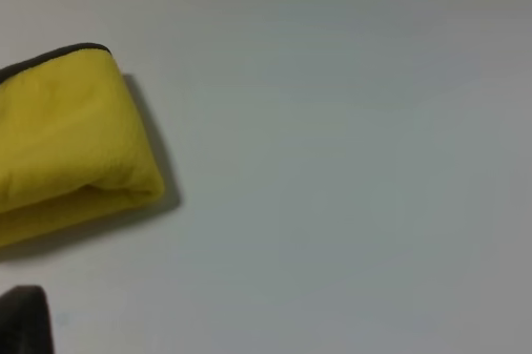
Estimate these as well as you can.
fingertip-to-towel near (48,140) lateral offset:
5.8 inches left
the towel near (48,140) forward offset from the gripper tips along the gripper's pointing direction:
12.1 inches
